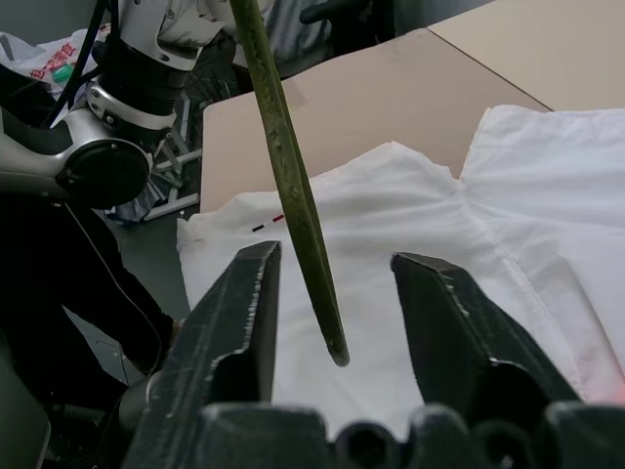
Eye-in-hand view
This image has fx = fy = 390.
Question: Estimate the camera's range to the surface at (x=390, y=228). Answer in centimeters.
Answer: About 31.8 centimeters

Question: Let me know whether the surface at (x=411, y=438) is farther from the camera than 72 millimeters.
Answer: No

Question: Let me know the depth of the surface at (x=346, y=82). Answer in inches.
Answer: About 21.9 inches

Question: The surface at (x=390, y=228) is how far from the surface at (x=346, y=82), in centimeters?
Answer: About 31.9 centimeters

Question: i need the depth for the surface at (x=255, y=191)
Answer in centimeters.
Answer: About 43.1 centimeters

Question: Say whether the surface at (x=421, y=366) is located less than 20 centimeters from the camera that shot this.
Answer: Yes

